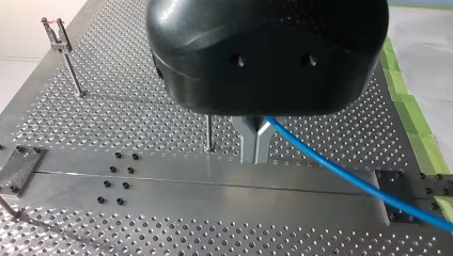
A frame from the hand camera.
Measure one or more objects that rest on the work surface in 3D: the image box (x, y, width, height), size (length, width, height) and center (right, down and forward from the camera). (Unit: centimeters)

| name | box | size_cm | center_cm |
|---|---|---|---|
| thin metal rod | [205, 115, 9, 36] | [2.0, 1.3, 6.6] | [-3.0, 1.2, 56.9] |

